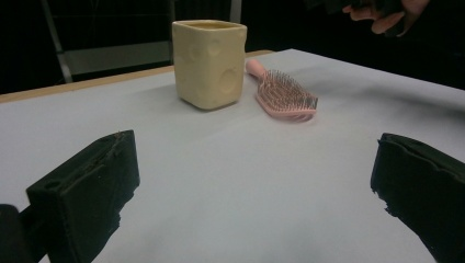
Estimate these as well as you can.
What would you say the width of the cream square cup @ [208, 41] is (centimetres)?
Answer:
Maybe 9.7 centimetres.
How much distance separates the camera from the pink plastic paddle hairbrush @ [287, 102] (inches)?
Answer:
13.9 inches.
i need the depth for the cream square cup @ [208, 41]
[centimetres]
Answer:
That's 28.6 centimetres.
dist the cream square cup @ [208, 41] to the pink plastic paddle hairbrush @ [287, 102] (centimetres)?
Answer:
~14.5 centimetres
